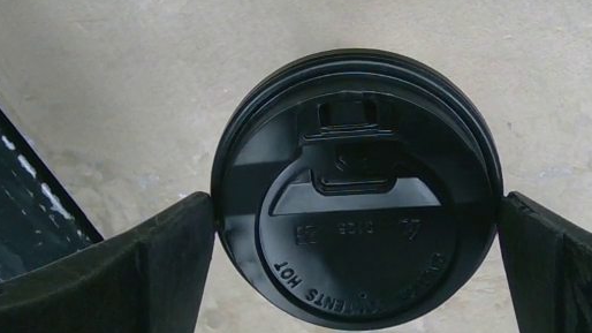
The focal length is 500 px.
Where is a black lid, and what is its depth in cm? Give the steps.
Position in the image: (357, 171)
Opposite edges: (256, 88), (456, 288)
Apparent span = √((456 - 256)² + (288 - 88)²) = 283 px
Real span ≈ 8.4 cm
Distance from the camera = focal length × real span / apparent span = 500 × 8.4 / 283 = 14.8 cm
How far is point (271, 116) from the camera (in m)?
0.14
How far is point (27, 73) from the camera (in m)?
0.25
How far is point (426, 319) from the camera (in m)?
0.30
